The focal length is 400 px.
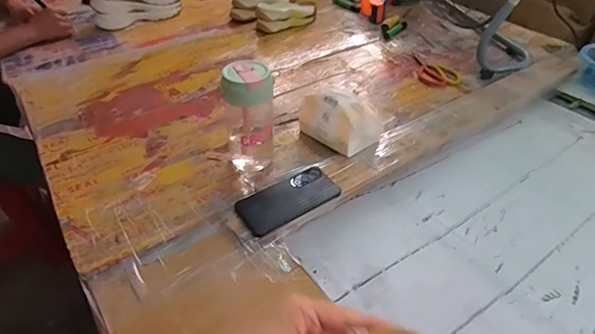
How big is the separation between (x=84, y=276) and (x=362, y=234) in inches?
16.92

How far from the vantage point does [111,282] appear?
0.564 meters

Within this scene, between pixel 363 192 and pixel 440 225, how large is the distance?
5.89 inches

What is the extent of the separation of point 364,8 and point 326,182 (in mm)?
875

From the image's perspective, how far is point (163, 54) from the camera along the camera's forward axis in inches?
43.59

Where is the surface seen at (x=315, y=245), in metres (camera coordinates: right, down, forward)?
(0.029, 0.131, 0.654)

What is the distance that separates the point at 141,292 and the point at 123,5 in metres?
1.044

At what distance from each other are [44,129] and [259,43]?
59.7 centimetres

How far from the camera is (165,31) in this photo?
1240 mm

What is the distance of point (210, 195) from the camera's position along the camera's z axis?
684 millimetres

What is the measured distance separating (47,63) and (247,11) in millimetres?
578

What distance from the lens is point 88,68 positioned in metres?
1.046

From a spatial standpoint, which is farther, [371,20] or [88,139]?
[371,20]

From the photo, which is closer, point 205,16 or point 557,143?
point 557,143

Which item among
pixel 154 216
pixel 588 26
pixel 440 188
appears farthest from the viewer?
pixel 588 26

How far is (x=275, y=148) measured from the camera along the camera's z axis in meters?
0.780

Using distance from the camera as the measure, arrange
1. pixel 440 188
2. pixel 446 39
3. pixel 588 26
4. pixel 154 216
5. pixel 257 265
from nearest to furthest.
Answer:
pixel 257 265 < pixel 154 216 < pixel 440 188 < pixel 446 39 < pixel 588 26

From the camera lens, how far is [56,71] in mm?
1046

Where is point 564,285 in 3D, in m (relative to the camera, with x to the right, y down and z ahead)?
(0.400, 0.178, 0.587)

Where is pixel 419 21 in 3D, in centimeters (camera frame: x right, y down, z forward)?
(38.7, -46.1, 127.2)

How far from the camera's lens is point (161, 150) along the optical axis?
783mm

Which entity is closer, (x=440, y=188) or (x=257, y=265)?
(x=257, y=265)

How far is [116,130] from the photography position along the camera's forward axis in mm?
842
